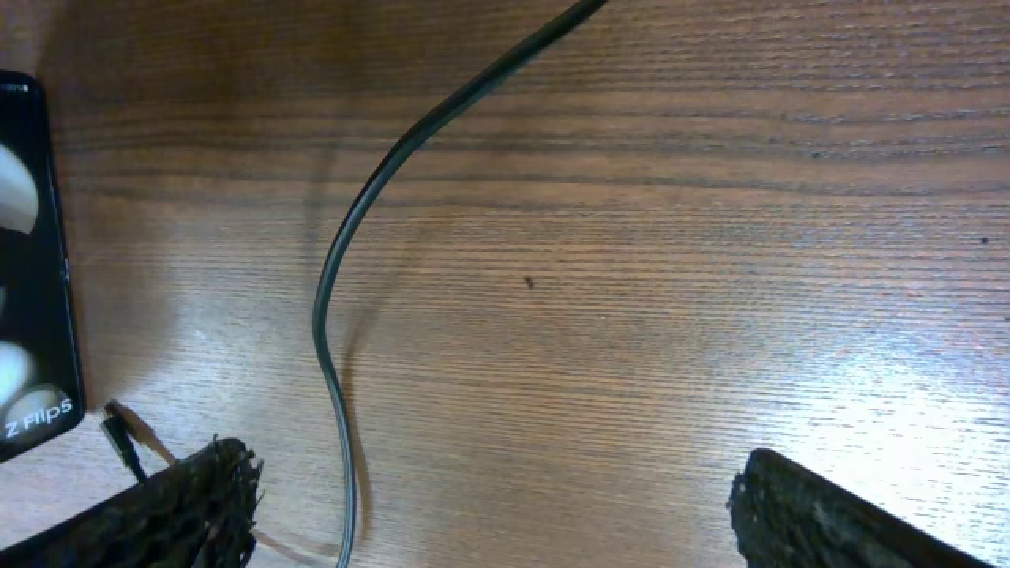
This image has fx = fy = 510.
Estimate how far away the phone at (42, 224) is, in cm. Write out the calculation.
Real size ≈ 15.5 cm
Endpoints: (42, 95), (42, 442)
Size in the image = 442 - 95 = 347 px
Depth = focal length × real size / size in the image = 510 × 15.5 / 347 = 22.8 cm
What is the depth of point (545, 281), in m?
0.181
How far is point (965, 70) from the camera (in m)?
0.136
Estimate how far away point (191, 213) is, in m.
0.206
